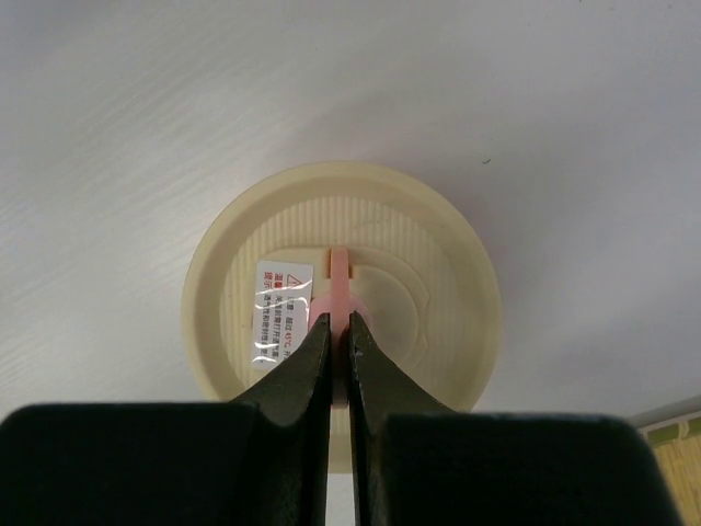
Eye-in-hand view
Prompt: distance the pink handle at pixel (341,274) and point (228,345)
Roughly is fine. Spell it out.
Response: fifty-four millimetres

Prompt: distance point (652,366) and point (420,52)
Roughly is fine. Spell it out.
Response: one hundred ninety-one millimetres

Prompt: distance point (581,136) and point (549,269)
Roughly is fine. Spell it out.
Response: sixty-three millimetres

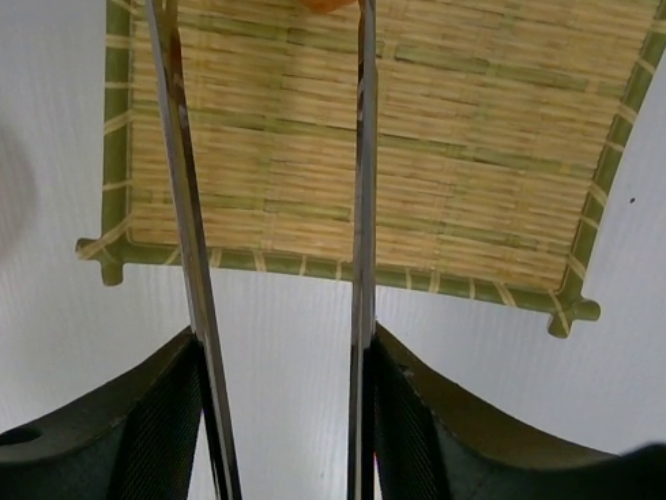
Prompt: distance the woven mat at pixel (461,101) and point (587,316)
Roughly is fine. Spell it out.
Response: one hundred nine millimetres

Prompt: distance point (638,301) and point (41,339)
Roughly is fine. Spell it out.
Response: two hundred ninety-seven millimetres

Prompt: distance point (576,191) and point (64,345)
Roughly is fine. Spell it out.
Response: two hundred forty-eight millimetres

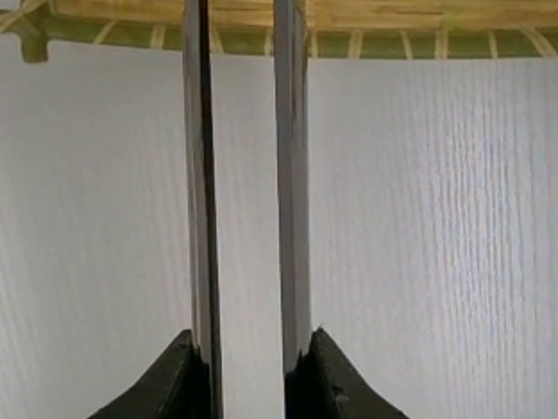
Prompt: distance point (231,359) and point (532,8)
Roughly is fine. Spell it out.
Response: one hundred seventy-four millimetres

Prompt: distance point (92,287) and point (36,280)
Roughly is fine. Spell it out.
Response: twenty-four millimetres

Prompt: distance point (387,319) and point (106,76)
Roughly is fine. Spell it out.
Response: one hundred forty-five millimetres

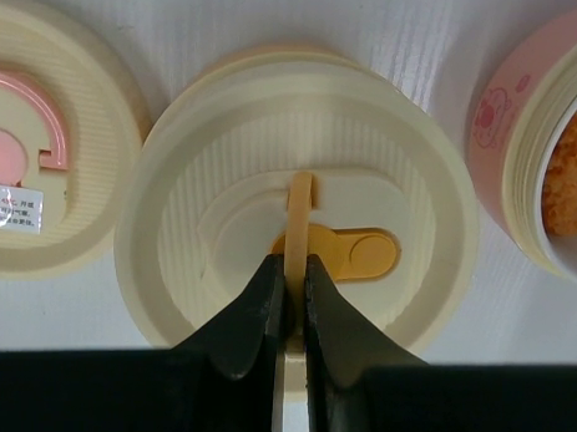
Prompt: distance point (15,321) and the pink bowl at pixel (502,115)
Roughly is fine. Spell it out.
Response: two hundred forty-four millimetres

Prompt: distance the lid at pixel (383,138) and point (562,201)
Roughly is fine. Spell it out.
Response: one hundred millimetres

Prompt: distance point (65,143) and point (537,237)
Roughly is fine. Spell it out.
Response: one hundred eighty-four millimetres

